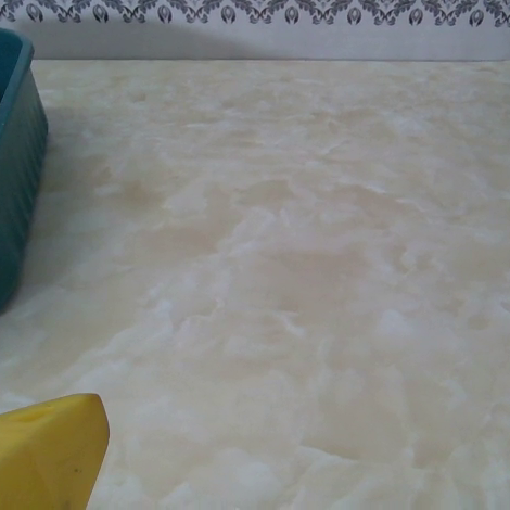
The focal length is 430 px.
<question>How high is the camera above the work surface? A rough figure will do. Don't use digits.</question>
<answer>seventeen centimetres</answer>
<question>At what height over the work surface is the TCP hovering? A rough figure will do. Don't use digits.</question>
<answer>eight centimetres</answer>
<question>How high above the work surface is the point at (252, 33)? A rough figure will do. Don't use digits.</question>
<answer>two centimetres</answer>
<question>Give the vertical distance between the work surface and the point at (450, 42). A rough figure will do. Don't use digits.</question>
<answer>two centimetres</answer>
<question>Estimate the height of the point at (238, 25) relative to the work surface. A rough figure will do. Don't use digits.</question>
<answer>three centimetres</answer>
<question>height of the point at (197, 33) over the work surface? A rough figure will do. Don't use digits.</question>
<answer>two centimetres</answer>
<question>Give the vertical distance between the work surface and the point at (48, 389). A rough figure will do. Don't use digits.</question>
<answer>zero centimetres</answer>
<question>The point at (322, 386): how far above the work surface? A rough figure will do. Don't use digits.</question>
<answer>zero centimetres</answer>
